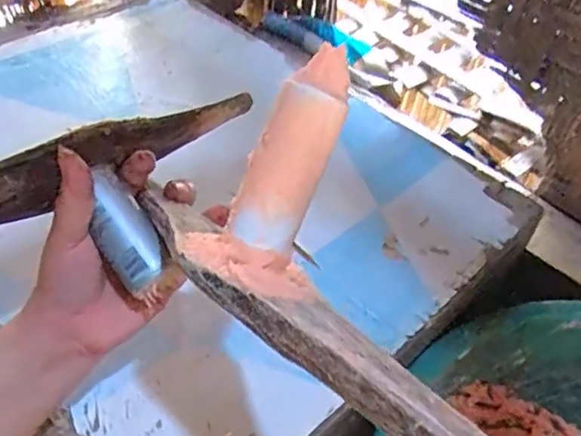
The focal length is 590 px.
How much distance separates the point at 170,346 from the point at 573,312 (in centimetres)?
36.4

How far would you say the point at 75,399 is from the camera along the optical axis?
0.410 metres

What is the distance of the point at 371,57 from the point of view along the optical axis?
1006mm

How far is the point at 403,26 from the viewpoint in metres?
1.068

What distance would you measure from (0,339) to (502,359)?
45.2 cm

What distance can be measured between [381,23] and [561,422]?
0.746 metres

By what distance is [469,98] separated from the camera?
93.1 centimetres

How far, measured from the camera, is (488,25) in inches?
30.30

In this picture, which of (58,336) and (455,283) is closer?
(58,336)

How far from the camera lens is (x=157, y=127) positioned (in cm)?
38.3

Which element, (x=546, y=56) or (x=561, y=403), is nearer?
(x=561, y=403)

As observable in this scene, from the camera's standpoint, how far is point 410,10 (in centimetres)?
107.3

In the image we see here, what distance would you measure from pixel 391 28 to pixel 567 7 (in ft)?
1.434

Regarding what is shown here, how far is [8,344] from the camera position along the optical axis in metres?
0.334

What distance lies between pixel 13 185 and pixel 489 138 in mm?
775

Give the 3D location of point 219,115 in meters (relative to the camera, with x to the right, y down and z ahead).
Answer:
(-0.052, -0.074, 0.429)

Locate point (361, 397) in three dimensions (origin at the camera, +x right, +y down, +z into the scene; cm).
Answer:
(2.4, 6.0, 19.7)

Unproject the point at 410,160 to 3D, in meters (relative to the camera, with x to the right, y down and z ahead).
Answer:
(0.129, -0.062, 0.636)

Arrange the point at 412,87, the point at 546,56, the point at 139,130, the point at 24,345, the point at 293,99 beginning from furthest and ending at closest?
1. the point at 412,87
2. the point at 546,56
3. the point at 139,130
4. the point at 24,345
5. the point at 293,99

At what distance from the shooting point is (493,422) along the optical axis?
2.064 feet

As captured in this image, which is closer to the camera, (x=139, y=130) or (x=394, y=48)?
(x=139, y=130)

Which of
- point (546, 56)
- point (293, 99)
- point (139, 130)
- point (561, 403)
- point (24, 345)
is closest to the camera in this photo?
point (293, 99)
